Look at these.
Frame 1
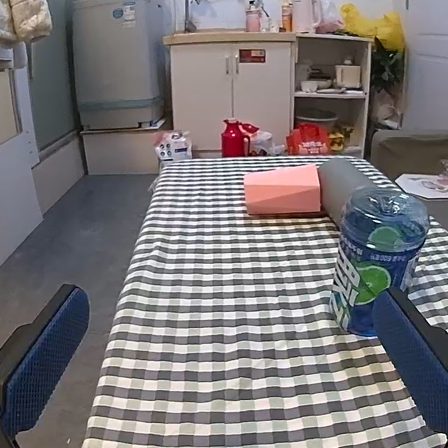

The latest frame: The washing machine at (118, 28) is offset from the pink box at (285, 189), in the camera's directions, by 69.2 cm left, 89.9 cm up and 129.2 cm forward.
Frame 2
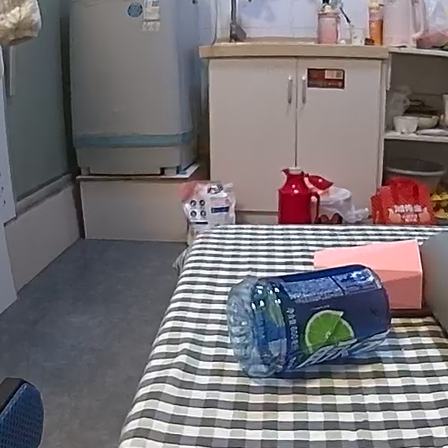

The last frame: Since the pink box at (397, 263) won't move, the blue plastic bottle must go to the right in the image to meet it.
